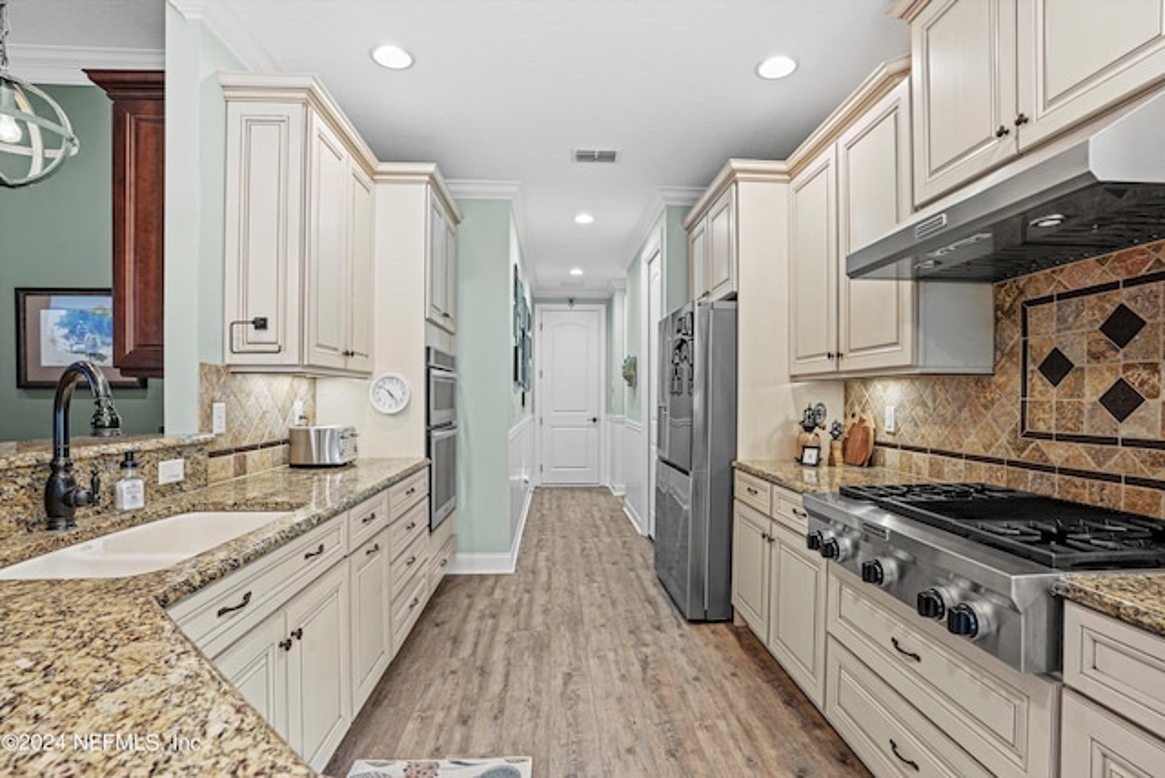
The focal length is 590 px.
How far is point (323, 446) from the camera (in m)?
2.717
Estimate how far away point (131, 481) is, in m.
1.713
